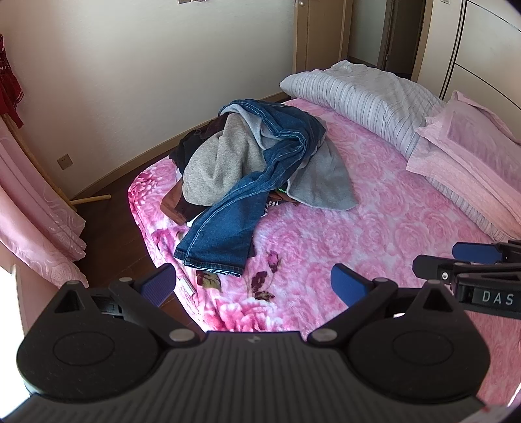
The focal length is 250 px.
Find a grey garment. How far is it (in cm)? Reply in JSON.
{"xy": [230, 155], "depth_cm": 50.4}
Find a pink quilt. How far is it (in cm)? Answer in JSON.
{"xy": [402, 219], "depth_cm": 63.0}
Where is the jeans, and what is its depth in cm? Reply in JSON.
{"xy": [216, 244], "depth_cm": 53.7}
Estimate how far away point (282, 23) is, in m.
1.304
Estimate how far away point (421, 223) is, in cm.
61.9
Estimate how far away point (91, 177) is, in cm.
119.9
